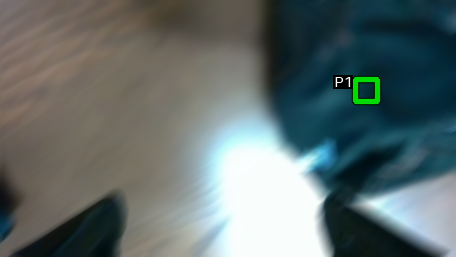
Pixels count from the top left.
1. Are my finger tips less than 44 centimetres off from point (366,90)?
yes
